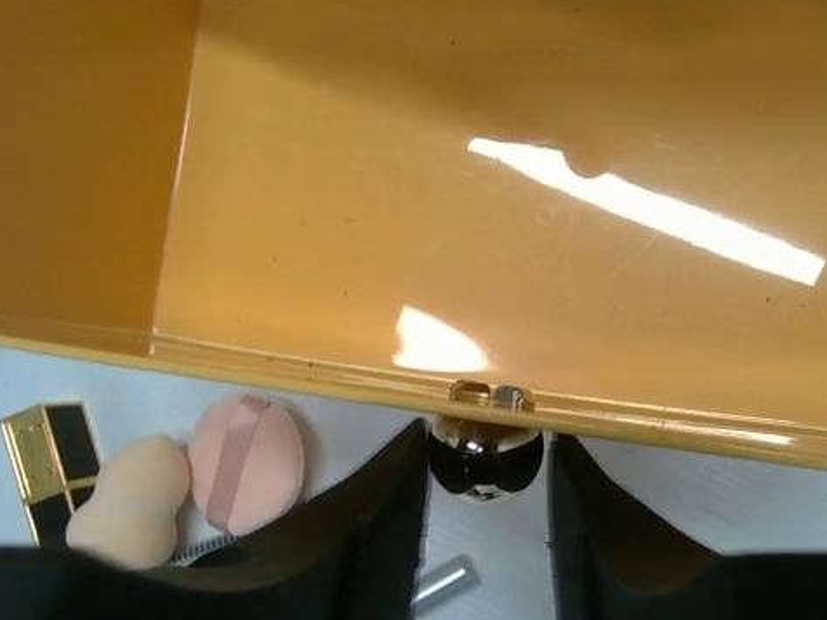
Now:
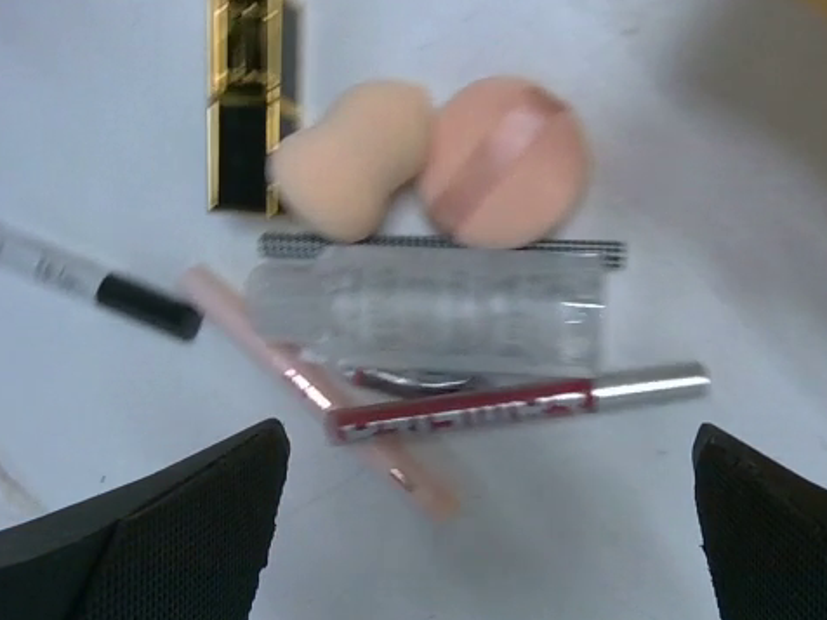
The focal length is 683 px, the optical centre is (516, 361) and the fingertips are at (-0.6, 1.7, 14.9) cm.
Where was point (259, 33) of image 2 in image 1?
[43, 442]
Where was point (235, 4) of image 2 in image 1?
[21, 429]
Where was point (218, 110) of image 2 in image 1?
[29, 506]
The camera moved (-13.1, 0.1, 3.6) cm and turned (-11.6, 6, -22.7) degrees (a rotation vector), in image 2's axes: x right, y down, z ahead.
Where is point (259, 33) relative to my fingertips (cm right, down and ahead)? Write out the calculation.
Same point in image 1: (43, 442)
Lens distortion: small
With the camera's turn undone = (43, 442) rotated by (11.6, -6, 22.7) degrees = (-50, 82)
Shift in x = -50 - 259 = -309 px
Pixels from centre = -50 - 516 = -566 px
Depth = (focal length * move right - pixels from centre * move ahead) / shift = (683 * (-13.1) - (-566) * 3.6) / (-309) = (-8947.3 - (-2037.6)) / (-309) = -6909.7 / (-309) = 22.4 cm
Right of the camera ~ -8.5 cm
Down from the camera ~ -10.9 cm
Offset = (right, down, depth) - fingertips = (-8.5, -10.9, 22.4) - (-0.6, 1.7, 14.9) = (-7.9, -12.6, 7.5) cm
Would the fingertips close on that exact spot? no
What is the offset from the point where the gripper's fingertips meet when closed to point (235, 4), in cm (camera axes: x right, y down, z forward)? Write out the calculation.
Same point in image 1: (21, 429)
Lens distortion: small
With the camera's turn undone = (21, 429) rotated by (11.6, -6, 22.7) degrees = (-72, 57)
Shift in x = -72 - 235 = -307 px
Pixels from centre = -72 - 516 = -588 px
Depth = (focal length * move right - pixels from centre * move ahead) / shift = (683 * (-13.1) - (-588) * 3.6) / (-307) = (-8947.3 - (-2116.8)) / (-307) = -6830.5 / (-307) = 22.2 cm
Right of the camera ~ -9.3 cm
Down from the camera ~ -11.8 cm
Offset = (right, down, depth) - fingertips = (-9.3, -11.8, 22.2) - (-0.6, 1.7, 14.9) = (-8.7, -13.5, 7.3) cm
Would the fingertips close on that exact spot? no
